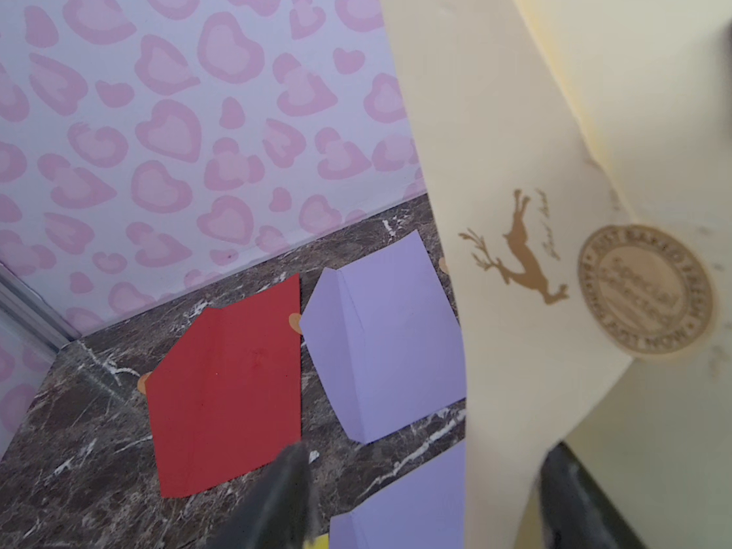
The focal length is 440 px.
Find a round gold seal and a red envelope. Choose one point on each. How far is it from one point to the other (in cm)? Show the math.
Round gold seal: at (638, 253), depth ~ 7.1 cm
Red envelope: at (224, 387), depth ~ 45.9 cm
Offset in the image plane ~ 29.0 cm
Depth offset = 45.9 - 7.1 = 38.8 cm
Total distance = sqrt(offset in the image plane**2 + depth offset**2) = sqrt(29.0**2 + 38.8**2) = 48.4 cm
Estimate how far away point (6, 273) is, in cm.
57.3
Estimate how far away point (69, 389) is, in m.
0.535
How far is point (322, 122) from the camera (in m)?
0.563
